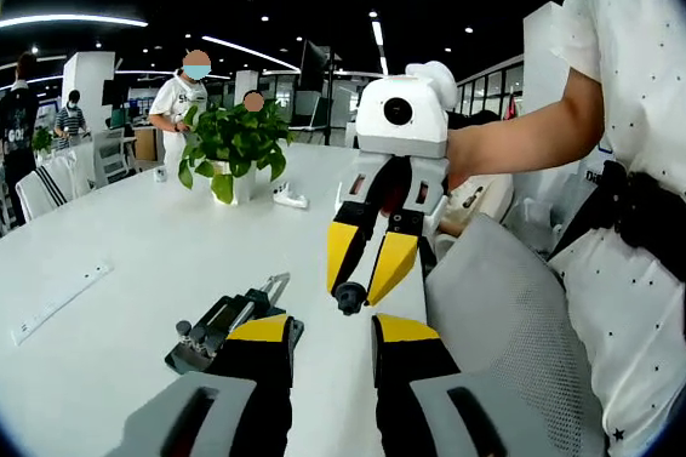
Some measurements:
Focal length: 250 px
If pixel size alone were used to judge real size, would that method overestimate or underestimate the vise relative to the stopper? underestimate
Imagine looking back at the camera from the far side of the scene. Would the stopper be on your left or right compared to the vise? left
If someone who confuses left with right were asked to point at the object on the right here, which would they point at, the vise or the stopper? the vise
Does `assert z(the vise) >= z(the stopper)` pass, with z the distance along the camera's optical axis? yes
